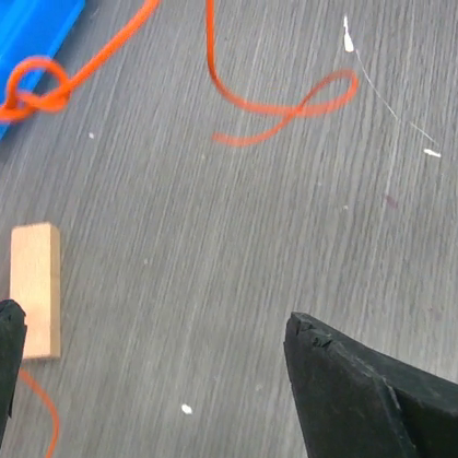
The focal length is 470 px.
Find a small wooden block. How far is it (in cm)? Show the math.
Pixel: (35, 286)
Edge pixels: (34, 223), (34, 359)
Span in the image = 359 - 223 = 136 px
Real span ≈ 7.6 cm
Distance = focal length * real span / span in the image = 470 * 7.6 / 136 = 26.3 cm
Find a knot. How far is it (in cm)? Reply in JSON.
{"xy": [25, 97], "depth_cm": 28.4}
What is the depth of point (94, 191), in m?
0.284
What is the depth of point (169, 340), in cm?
25.0
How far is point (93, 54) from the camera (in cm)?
31.3
